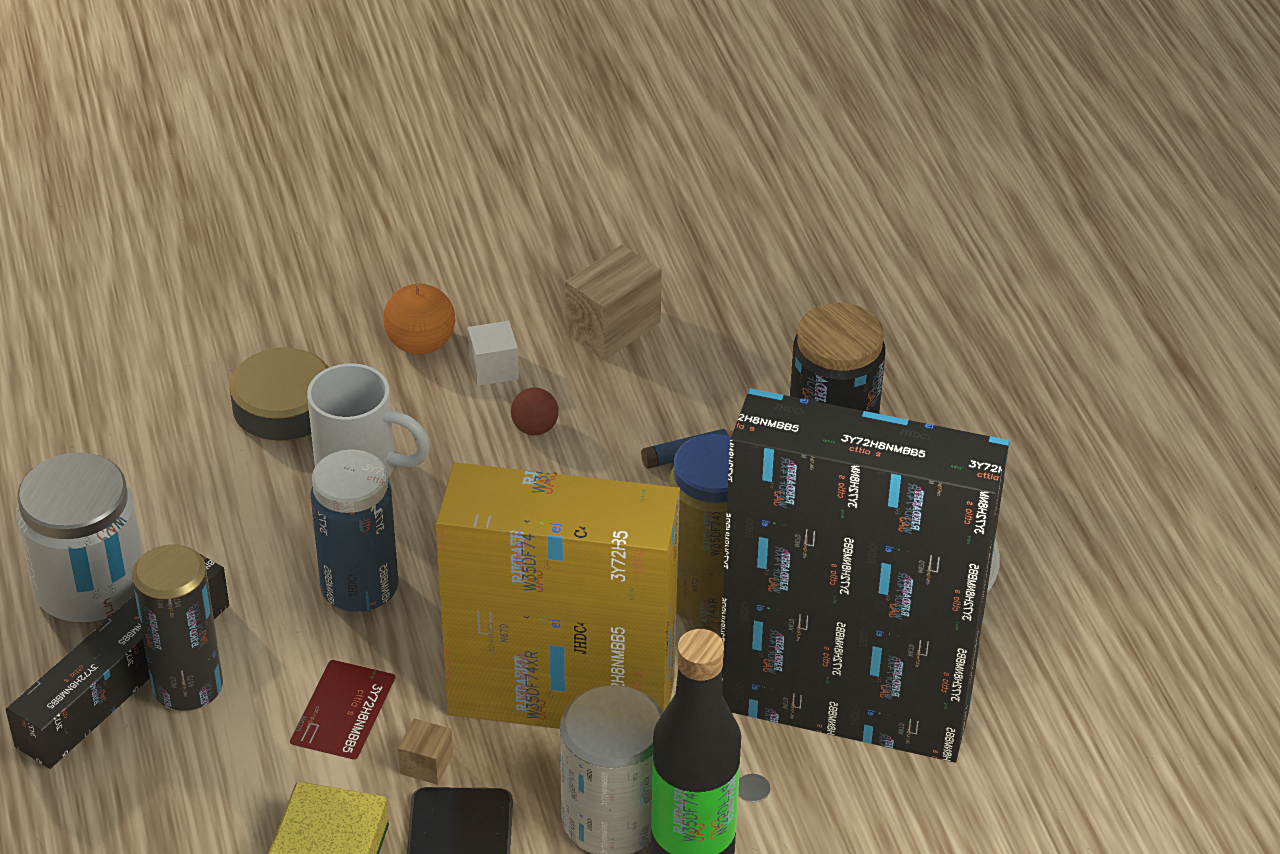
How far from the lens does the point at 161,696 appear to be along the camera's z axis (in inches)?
78.34

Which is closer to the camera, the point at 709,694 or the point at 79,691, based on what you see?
the point at 709,694

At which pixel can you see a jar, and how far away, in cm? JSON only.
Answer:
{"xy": [839, 357], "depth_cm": 211.4}

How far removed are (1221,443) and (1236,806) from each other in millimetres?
382

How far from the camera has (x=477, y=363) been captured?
2240mm

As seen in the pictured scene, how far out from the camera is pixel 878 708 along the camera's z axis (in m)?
1.953

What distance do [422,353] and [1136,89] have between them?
0.773m

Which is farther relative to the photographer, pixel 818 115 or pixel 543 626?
pixel 818 115

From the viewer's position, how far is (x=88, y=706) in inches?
77.38

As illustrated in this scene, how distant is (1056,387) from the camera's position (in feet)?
7.426

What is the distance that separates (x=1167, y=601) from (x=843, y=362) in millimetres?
316

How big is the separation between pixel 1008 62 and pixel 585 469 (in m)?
0.694

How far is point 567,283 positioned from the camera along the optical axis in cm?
226.1

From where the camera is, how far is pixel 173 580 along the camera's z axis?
1913mm

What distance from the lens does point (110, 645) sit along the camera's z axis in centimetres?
198.5

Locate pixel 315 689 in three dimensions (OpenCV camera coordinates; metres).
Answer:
(-0.246, 0.199, 2.015)

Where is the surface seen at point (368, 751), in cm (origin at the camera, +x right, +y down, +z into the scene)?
(-20.1, 24.1, 197.3)

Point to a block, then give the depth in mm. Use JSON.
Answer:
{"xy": [613, 302], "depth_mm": 2244}

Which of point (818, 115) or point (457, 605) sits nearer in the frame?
point (457, 605)
